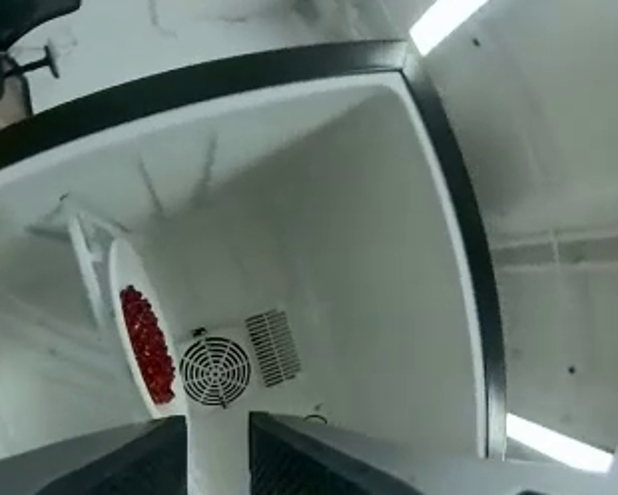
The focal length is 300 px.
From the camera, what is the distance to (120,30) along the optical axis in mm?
2022

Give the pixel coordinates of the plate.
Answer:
(130, 280)

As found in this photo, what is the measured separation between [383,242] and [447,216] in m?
0.05

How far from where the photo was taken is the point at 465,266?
169 mm

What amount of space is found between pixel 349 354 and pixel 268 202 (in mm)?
183

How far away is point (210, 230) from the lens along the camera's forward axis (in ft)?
1.01

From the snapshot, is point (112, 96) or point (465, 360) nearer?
point (112, 96)

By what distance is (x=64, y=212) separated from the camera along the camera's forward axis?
4.97 inches

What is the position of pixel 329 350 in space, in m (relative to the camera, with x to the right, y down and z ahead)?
(0.027, 0.115, 0.336)

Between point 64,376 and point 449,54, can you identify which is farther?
point 449,54

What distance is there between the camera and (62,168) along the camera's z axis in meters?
0.10

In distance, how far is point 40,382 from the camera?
0.21 m

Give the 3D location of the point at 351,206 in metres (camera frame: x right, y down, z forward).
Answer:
(0.032, -0.030, 0.231)

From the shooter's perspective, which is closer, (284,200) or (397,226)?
(397,226)

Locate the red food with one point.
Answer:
[150, 348]

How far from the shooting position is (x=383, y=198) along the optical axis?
0.650ft

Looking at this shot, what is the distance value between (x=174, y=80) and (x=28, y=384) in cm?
32.7

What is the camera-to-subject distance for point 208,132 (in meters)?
0.14

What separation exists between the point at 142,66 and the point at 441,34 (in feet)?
7.58
